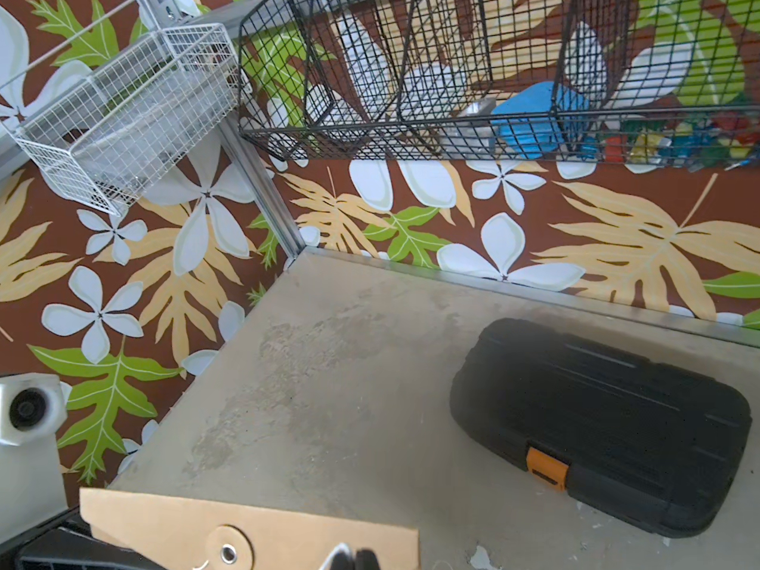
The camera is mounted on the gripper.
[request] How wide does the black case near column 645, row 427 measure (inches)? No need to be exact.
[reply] Roughly 6in
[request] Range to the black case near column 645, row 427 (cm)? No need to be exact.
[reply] Roughly 37cm
